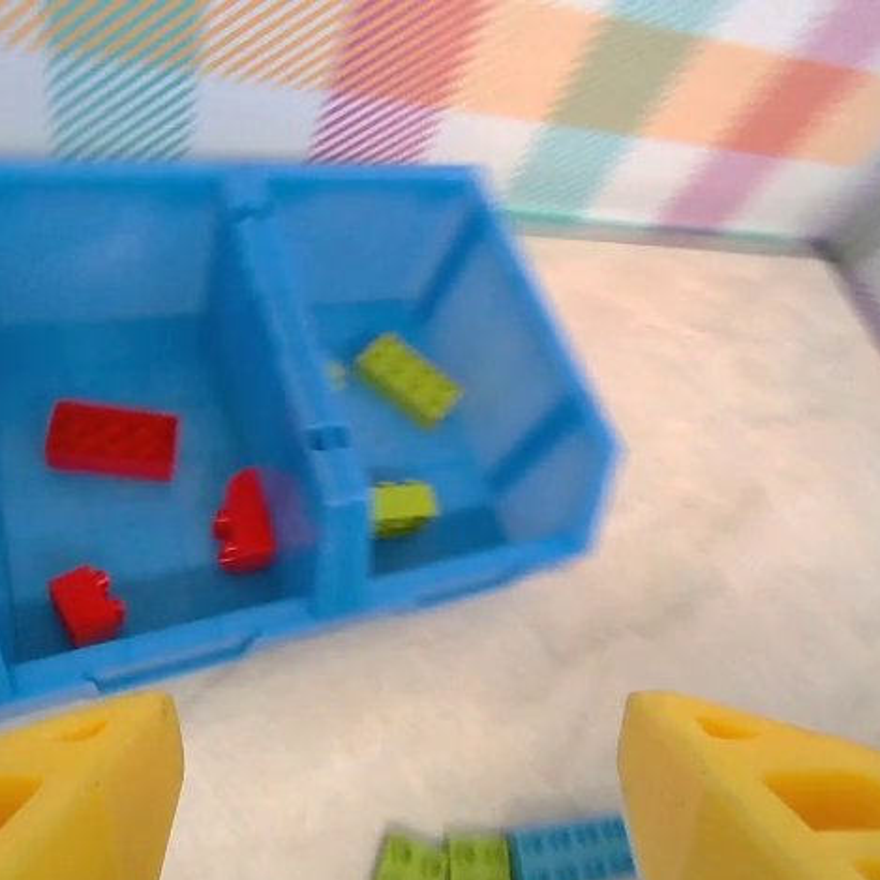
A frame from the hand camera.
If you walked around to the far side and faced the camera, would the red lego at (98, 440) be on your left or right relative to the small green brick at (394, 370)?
right
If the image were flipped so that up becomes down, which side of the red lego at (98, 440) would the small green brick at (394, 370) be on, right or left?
right
